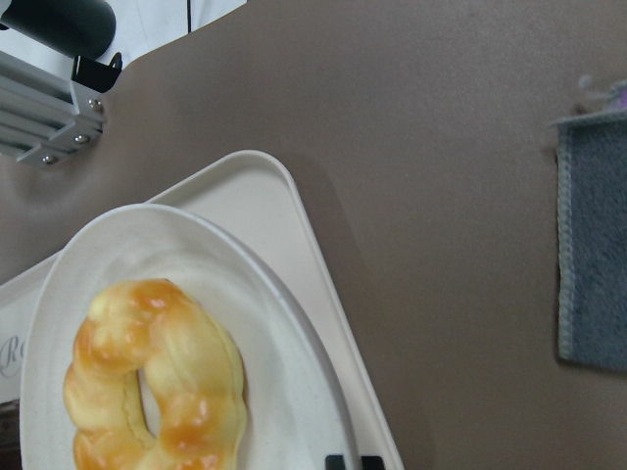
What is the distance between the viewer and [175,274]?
0.225 meters

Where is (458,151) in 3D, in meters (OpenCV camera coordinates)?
(0.073, -0.041, 0.227)

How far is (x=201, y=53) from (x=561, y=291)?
0.257 metres

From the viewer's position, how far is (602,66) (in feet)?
0.651

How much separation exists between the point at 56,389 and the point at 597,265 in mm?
282

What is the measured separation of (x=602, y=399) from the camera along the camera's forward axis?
7.60 inches

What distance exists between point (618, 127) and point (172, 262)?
0.690 feet

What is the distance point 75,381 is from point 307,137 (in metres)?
0.176

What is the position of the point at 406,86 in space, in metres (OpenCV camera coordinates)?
(0.049, -0.079, 0.242)

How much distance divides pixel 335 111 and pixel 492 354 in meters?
0.153

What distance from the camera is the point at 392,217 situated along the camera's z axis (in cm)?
23.9

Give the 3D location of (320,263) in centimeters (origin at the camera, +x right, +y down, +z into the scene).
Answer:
(0.4, 1.7, 24.8)

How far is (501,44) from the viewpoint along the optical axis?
0.221 m

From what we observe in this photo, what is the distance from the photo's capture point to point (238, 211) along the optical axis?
274 mm

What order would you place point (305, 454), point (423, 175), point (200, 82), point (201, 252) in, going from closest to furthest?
1. point (305, 454)
2. point (201, 252)
3. point (423, 175)
4. point (200, 82)

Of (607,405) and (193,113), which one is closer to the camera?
(607,405)

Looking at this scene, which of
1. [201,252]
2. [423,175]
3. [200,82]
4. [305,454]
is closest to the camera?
[305,454]

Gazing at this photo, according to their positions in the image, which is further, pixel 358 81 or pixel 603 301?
pixel 358 81

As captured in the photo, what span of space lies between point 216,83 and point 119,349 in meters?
0.178

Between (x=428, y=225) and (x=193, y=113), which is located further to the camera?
(x=193, y=113)

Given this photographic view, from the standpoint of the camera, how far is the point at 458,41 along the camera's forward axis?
23.1 cm

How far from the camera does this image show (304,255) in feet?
0.838

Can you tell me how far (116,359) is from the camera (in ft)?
0.671
